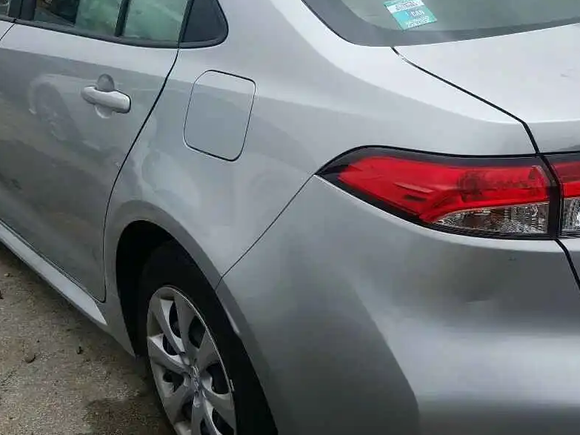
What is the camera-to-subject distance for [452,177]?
71.0 inches

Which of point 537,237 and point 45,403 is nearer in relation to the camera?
point 537,237

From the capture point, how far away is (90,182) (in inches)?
113

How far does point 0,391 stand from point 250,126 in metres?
1.72

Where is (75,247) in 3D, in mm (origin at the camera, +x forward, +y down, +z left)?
(3147, 93, 653)

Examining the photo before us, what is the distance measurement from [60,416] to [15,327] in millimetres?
737

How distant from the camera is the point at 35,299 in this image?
4.15m

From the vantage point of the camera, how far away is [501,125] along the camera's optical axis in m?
1.78

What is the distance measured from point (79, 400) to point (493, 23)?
1928 millimetres

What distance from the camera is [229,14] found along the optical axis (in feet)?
7.80

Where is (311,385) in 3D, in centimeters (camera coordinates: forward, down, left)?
(208, 35, -5)

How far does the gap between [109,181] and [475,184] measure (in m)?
1.26

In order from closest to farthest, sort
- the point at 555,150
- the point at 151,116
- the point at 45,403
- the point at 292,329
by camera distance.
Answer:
the point at 555,150 < the point at 292,329 < the point at 151,116 < the point at 45,403

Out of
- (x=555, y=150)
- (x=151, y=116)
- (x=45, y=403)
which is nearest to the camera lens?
(x=555, y=150)

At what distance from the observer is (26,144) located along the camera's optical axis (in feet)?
10.8

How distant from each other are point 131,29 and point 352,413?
1.32 m

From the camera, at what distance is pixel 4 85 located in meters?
3.41

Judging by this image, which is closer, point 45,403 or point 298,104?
point 298,104

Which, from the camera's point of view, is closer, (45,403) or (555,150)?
(555,150)

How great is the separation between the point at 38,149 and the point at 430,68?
5.37ft

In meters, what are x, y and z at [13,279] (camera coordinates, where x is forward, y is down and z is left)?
(4.36, 0.26, 1.16)

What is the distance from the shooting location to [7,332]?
3880 millimetres

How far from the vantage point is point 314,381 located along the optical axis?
207 cm
